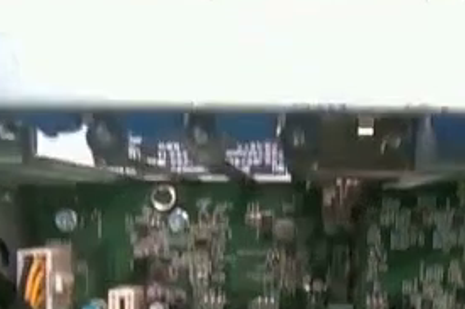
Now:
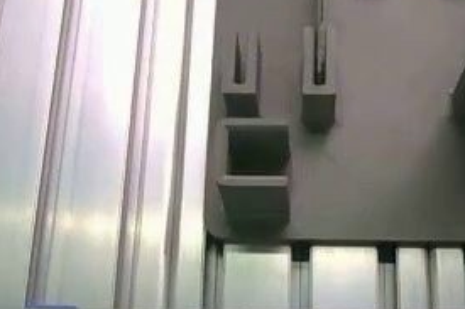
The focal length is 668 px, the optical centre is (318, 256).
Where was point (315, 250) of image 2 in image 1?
out of view
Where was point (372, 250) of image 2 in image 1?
out of view
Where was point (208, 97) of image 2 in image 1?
out of view
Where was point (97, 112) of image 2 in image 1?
out of view
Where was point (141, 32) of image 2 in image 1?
out of view
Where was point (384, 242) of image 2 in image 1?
out of view
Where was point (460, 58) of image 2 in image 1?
out of view
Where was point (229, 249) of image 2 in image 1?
out of view
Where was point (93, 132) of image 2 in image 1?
out of view
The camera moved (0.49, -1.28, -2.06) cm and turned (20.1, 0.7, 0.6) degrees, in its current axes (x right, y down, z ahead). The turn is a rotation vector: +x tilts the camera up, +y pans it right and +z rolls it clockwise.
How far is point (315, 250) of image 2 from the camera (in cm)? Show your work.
Same point in image 1: out of view, so can't triangulate
Depth ≈ 31.1 cm
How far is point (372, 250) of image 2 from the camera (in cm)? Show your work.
Same point in image 1: out of view, so can't triangulate
Depth ≈ 31.2 cm
